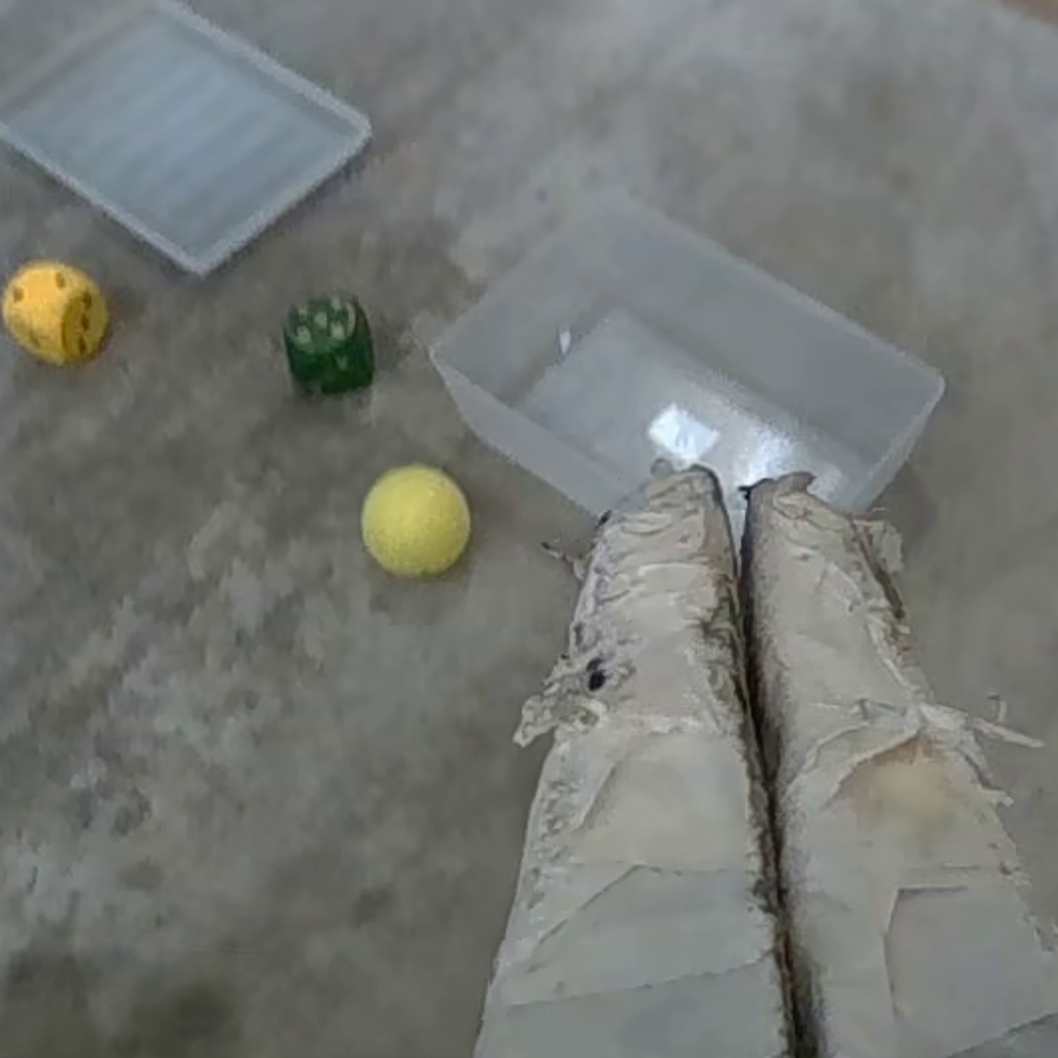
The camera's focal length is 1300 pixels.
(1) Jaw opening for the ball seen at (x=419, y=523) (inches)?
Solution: Probably around 2.5 inches.
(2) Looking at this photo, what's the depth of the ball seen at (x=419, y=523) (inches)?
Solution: Somewhere near 29.6 inches.
